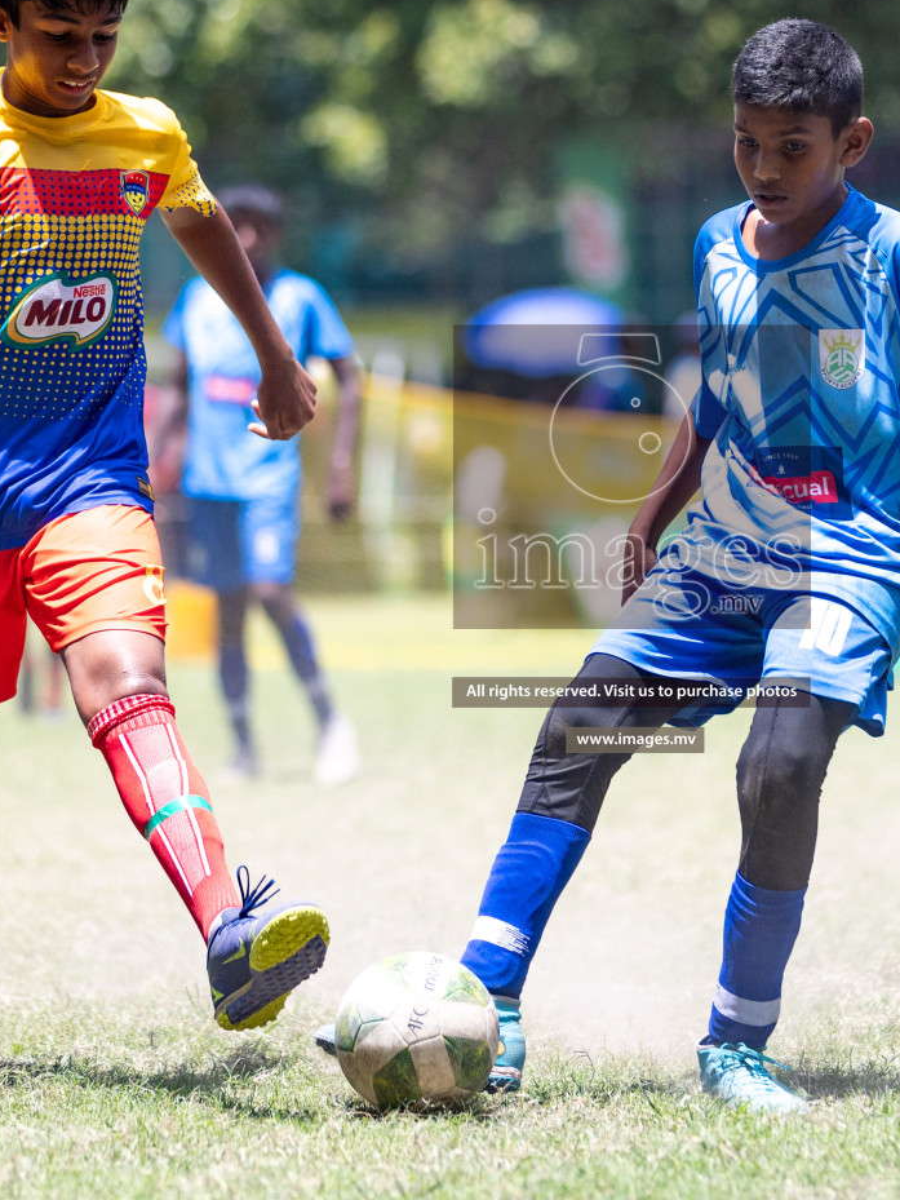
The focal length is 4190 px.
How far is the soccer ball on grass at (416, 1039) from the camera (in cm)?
766.0
